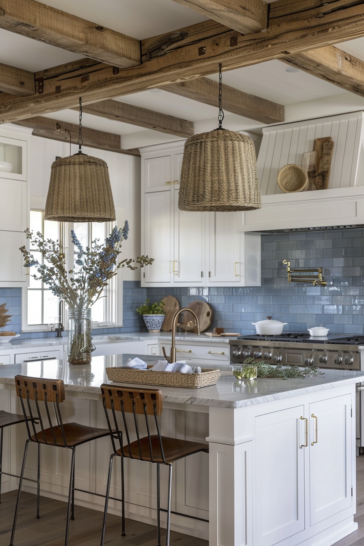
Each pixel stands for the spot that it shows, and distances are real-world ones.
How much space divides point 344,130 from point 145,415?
11.6 ft

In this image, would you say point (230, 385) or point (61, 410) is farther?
point (61, 410)

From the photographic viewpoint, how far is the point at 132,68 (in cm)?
386

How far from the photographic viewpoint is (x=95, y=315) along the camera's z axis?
680 cm

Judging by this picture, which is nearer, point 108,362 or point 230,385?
point 230,385

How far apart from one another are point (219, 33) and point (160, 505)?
2686mm

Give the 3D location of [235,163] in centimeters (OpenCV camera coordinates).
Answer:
(26, -53, 303)

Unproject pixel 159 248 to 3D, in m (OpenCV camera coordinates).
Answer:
(-0.25, -0.27, 6.83)

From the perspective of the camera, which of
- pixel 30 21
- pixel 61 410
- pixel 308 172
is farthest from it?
pixel 308 172

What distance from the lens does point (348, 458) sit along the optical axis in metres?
3.58

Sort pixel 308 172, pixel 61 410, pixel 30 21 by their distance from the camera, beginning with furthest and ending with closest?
pixel 308 172, pixel 61 410, pixel 30 21

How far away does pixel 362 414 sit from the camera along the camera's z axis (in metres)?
5.09

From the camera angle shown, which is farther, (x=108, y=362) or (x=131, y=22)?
(x=108, y=362)

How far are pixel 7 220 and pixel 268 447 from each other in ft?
11.6

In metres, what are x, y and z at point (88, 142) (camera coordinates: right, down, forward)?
(-0.95, -1.33, 6.37)

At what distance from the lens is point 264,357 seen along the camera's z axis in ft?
18.3

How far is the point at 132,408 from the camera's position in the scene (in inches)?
118

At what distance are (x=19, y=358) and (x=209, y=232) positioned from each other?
7.50 feet

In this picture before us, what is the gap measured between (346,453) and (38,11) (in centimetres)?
296

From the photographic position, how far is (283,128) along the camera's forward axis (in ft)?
19.1

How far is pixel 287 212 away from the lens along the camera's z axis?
566 cm

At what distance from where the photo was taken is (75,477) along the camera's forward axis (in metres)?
4.01

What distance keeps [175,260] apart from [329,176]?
1.98 meters
